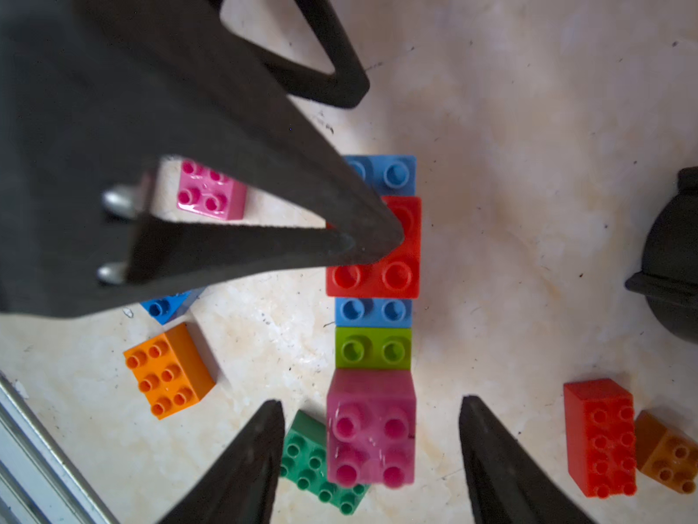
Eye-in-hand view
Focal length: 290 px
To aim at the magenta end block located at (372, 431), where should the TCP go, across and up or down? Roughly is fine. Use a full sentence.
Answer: Pointing the fingers straight at the magenta end block located at (372, 431) calls for a shift of 1 mm right and 5 mm down.
